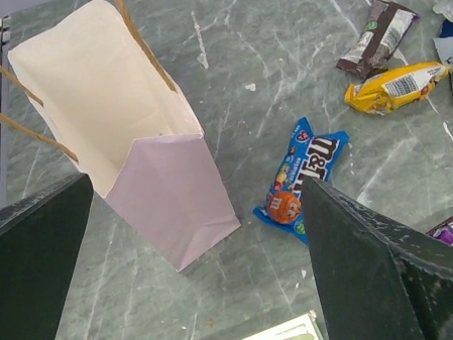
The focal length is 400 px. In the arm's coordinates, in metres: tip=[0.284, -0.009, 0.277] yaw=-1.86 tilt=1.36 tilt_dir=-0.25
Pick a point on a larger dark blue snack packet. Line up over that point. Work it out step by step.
Larger dark blue snack packet: at (313, 154)
Going straight down, the gripper lands at: (260, 285)
Offset right in the picture ≈ 0.061 m
Offset up in the picture ≈ 0.120 m
Picture right, in the arm's axes = (cos(yaw), sin(yaw)) = (cos(-1.86), sin(-1.86)) = (-0.285, -0.958)
Picture up, in the arm's axes = (-sin(yaw), cos(yaw)) = (0.958, -0.285)
Move = offset right * picture right + offset up * picture up = 0.061 * (-0.285, -0.958) + 0.120 * (0.958, -0.285) = (0.098, -0.093) m
Target = tip + move = (0.284, -0.009) + (0.098, -0.093) = (0.382, -0.102) m
Distance to move = sqrt(0.098^2 + (-0.093)^2) = 0.135 m
Lined up already (within 0.02 m)? 0.135 >= 0.02, so no
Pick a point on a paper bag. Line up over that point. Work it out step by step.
Paper bag: at (115, 112)
Going straight down, the gripper lands at: (260, 285)
Offset right in the picture ≈ -0.133 m
Offset up in the picture ≈ 0.157 m
Picture right, in the arm's axes = (cos(yaw), sin(yaw)) = (cos(-1.86), sin(-1.86)) = (-0.285, -0.958)
Picture up, in the arm's axes = (-sin(yaw), cos(yaw)) = (0.958, -0.285)
Move = offset right * picture right + offset up * picture up = -0.133 * (-0.285, -0.958) + 0.157 * (0.958, -0.285) = (0.188, 0.083) m
Target = tip + move = (0.284, -0.009) + (0.188, 0.083) = (0.472, 0.074) m
Distance to move = sqrt(0.188^2 + 0.083^2) = 0.206 m
Lined up already (within 0.02 m)? 0.206 >= 0.02, so no
